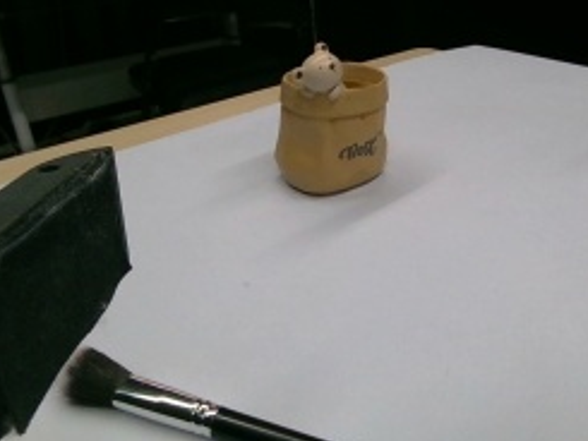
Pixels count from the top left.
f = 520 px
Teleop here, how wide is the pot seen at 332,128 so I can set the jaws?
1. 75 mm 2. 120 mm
1.
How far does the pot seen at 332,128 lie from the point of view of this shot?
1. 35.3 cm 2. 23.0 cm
1.
